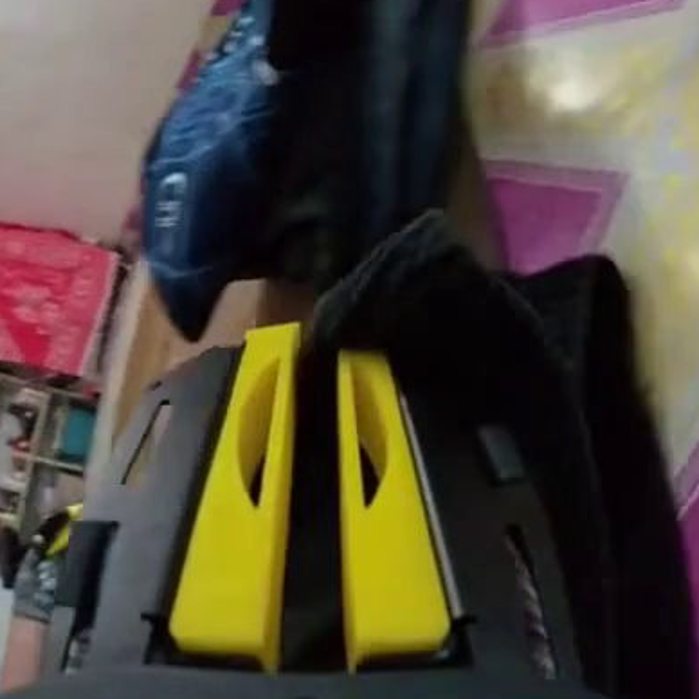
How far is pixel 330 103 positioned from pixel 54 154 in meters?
2.842

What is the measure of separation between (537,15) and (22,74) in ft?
8.550

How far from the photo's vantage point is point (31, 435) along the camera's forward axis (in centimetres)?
290.4

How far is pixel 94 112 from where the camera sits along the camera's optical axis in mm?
2220

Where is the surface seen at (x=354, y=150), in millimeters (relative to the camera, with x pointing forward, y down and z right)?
(322, -131, 4)

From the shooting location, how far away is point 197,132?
0.464 metres

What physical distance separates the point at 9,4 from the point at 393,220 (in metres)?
2.413

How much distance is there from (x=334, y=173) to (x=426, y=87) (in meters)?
0.118

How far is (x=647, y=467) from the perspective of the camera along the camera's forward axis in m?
0.181

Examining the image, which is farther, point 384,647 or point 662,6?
point 662,6

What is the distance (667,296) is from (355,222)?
189 mm

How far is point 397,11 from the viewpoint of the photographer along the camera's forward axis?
35.7 centimetres

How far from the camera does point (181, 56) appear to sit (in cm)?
196.7

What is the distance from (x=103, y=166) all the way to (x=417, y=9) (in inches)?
107.95

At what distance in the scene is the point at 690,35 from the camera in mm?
199

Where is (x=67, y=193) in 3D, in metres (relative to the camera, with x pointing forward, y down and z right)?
(2.749, -0.954, -1.731)

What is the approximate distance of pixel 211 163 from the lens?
0.399 m

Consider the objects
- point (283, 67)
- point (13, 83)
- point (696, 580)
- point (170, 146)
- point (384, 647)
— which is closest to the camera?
point (384, 647)

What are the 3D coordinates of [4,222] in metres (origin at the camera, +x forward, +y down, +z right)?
(2.930, -0.860, -2.357)

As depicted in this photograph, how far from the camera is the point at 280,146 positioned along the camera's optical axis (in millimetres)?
338

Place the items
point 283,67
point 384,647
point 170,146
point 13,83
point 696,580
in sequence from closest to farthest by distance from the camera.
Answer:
point 384,647
point 696,580
point 283,67
point 170,146
point 13,83

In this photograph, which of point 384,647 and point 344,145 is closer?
point 384,647
